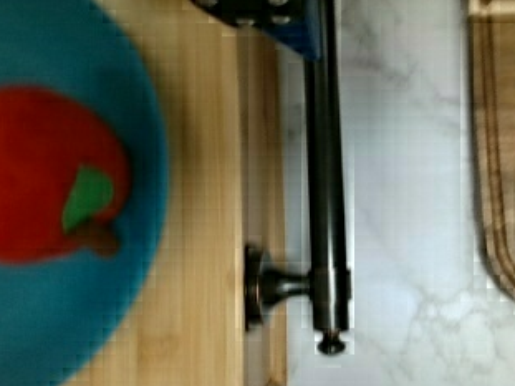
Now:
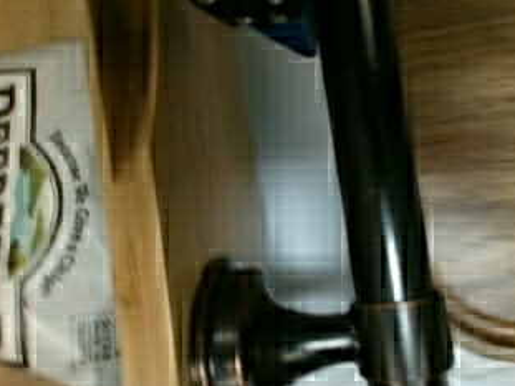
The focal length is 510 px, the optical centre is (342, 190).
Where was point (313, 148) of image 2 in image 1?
[443, 188]
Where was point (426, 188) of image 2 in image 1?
[511, 217]
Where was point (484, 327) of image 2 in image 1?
out of view
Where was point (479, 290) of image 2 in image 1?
out of view
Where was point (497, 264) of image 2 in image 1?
out of view
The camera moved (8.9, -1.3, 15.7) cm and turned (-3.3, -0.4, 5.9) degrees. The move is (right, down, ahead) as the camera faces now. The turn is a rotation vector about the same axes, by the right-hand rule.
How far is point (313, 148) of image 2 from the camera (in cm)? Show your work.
Match in image 1: (443, 188)
Lens distortion: small
With the camera's turn undone = (443, 188) rotated by (3.3, 0.4, -5.9) degrees = (445, 148)
Disparity in x = 445 - 313 = 132 px
Pixels from centre = 445 - 342 = 103 px
Depth = (focal length * move right - pixels from centre * move ahead) / disparity = (510 * 8.9 - 103 * 15.7) / 132 = (4539 - 1617.1) / 132 = 2921.9 / 132 = 22.1 cm
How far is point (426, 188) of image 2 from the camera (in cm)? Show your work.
Match in image 1: (511, 217)
Lens distortion: small
With the camera's turn undone = (511, 217) rotated by (3.3, 0.4, -5.9) degrees = (515, 170)
Disparity in x = 515 - 426 = 89 px
Pixels from centre = 515 - 342 = 173 px
Depth = (focal length * move right - pixels from centre * move ahead) / disparity = (510 * 8.9 - 173 * 15.7) / 89 = (4539 - 2716.1) / 89 = 1822.9 / 89 = 20.5 cm
